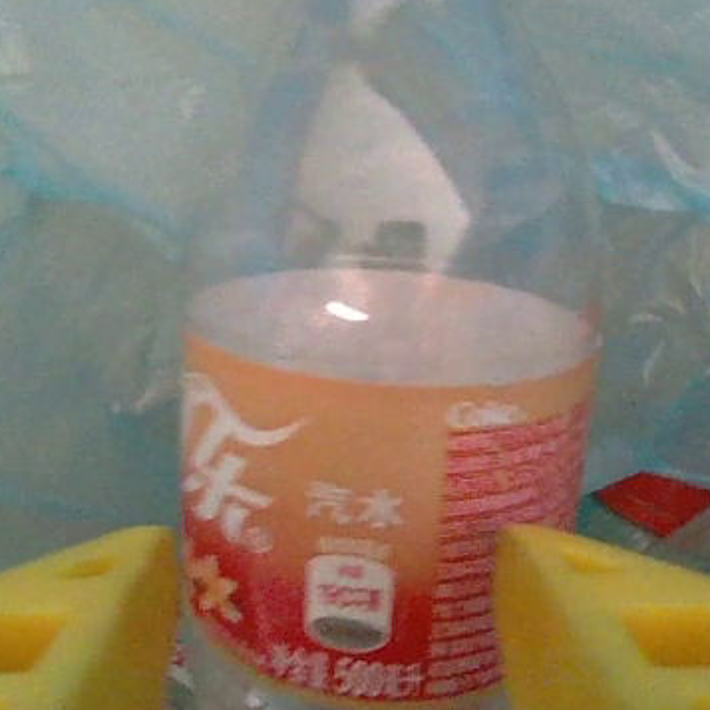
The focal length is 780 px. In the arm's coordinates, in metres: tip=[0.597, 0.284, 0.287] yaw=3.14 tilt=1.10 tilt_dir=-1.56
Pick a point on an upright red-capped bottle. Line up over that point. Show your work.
Upright red-capped bottle: at (390, 426)
Going straight down, the gripper lands at: (334, 563)
Offset right in the picture ≈ 0.007 m
Offset up in the picture ≈ 0.012 m
Picture right, in the arm's axes = (cos(yaw), sin(yaw)) = (cos(3.14), sin(3.14)) = (-1.000, 0.002)
Picture up, in the arm's axes = (-sin(yaw), cos(yaw)) = (-0.002, -1.000)
Move = offset right · picture right + offset up · picture up = 0.007 · (-1.000, 0.002) + 0.012 · (-0.002, -1.000) = (-0.007, -0.012) m
New position = tip + move = (0.597, 0.284) + (-0.007, -0.012) = (0.590, 0.272) m
Length of the move = √((-0.007)² + (-0.012)²) = 0.014 m
Lined up before moving (within 0.02 m)? 0.014 < 0.02, so yes
